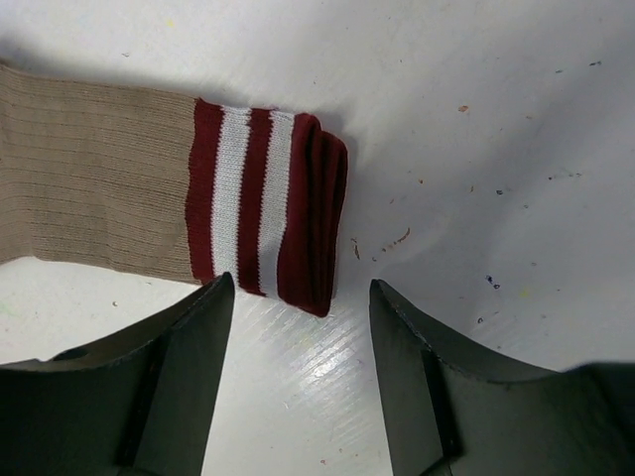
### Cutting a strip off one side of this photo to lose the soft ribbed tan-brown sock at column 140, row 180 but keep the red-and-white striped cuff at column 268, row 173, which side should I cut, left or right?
Left.

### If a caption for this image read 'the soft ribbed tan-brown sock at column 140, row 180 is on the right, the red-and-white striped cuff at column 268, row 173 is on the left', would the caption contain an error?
Yes.

